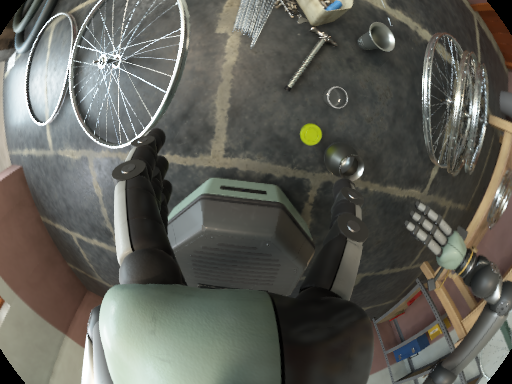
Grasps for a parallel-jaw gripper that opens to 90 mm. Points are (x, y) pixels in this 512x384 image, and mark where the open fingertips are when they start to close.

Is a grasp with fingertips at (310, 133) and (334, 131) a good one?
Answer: No

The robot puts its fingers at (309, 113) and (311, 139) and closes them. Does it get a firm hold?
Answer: No

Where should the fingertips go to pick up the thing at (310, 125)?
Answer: [[297, 136], [322, 132]]

